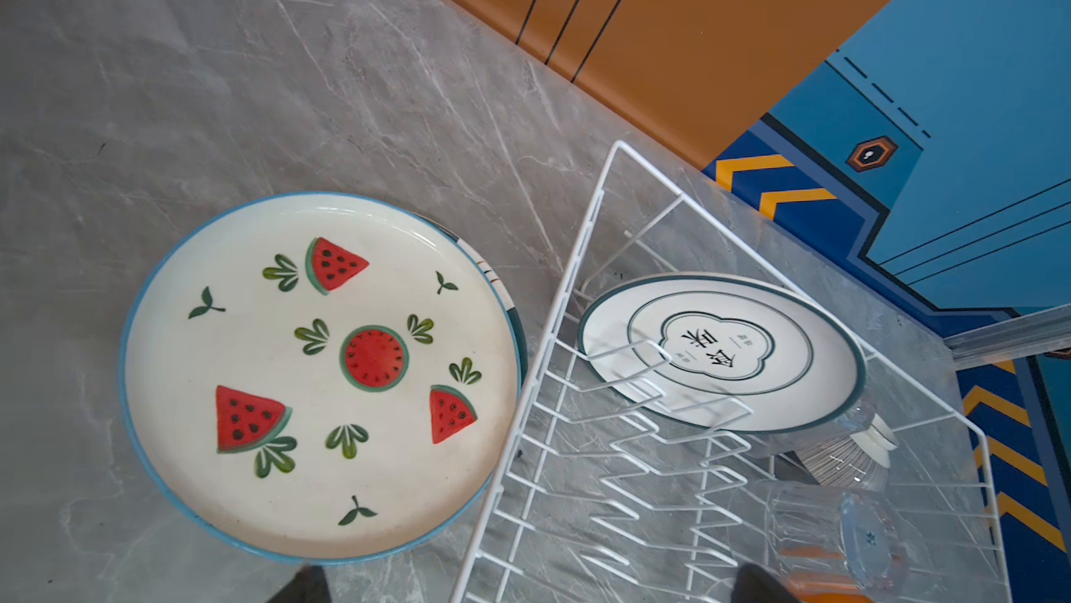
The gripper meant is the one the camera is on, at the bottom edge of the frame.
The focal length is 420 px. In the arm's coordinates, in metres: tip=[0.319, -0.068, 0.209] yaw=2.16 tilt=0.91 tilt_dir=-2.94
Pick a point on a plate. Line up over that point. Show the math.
Plate: pixel (323, 350)
Going straight down, the gripper lands at: (406, 552)
Gap right in the image ~ -0.054 m
Gap up in the image ~ 0.101 m
Image right, in the arm's axes = (cos(yaw), sin(yaw)) = (cos(2.16), sin(2.16)) = (-0.556, 0.831)
Image up, in the arm's axes = (-sin(yaw), cos(yaw)) = (-0.831, -0.556)
Move = gap right * image right + gap up * image up = -0.054 * (-0.556, 0.831) + 0.101 * (-0.831, -0.556) = (-0.054, -0.101) m
Target = tip + move = (0.319, -0.068) + (-0.054, -0.101) = (0.265, -0.169) m
Distance to move = sqrt((-0.054)**2 + (-0.101)**2) = 0.115 m
Lined up before moving (within 0.02 m)? 0.115 >= 0.02, so no
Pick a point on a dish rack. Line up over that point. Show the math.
Dish rack: pixel (617, 533)
Going straight down, the gripper lands at: (406, 552)
Gap right in the image ~ 0.171 m
Gap up in the image ~ 0.005 m
Image right, in the arm's axes = (cos(yaw), sin(yaw)) = (cos(2.16), sin(2.16)) = (-0.556, 0.831)
Image up, in the arm's axes = (-sin(yaw), cos(yaw)) = (-0.831, -0.556)
Move = gap right * image right + gap up * image up = 0.171 * (-0.556, 0.831) + 0.005 * (-0.831, -0.556) = (-0.099, 0.139) m
Target = tip + move = (0.319, -0.068) + (-0.099, 0.139) = (0.220, 0.071) m
Distance to move = sqrt((-0.099)**2 + 0.139**2) = 0.171 m
Lined up before moving (within 0.02 m)? 0.171 >= 0.02, so no
